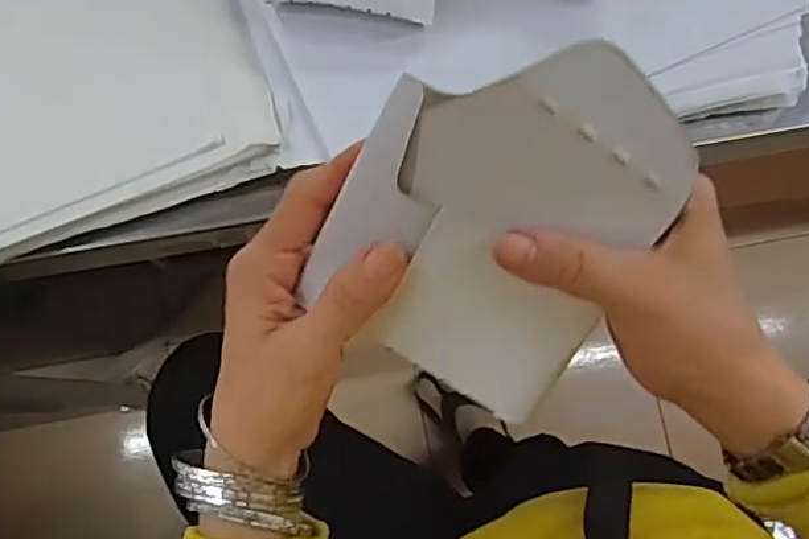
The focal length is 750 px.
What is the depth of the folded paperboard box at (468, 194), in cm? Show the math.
Edge pixels: (608, 42), (412, 367)
Actual size ≈ 14.1 cm
Size in pixels = √((608 − 412)² + (367 − 42)²) = 380 px
Depth = focal length × actual size / size in pixels = 750 × 14.1 / 380 = 27.8 cm
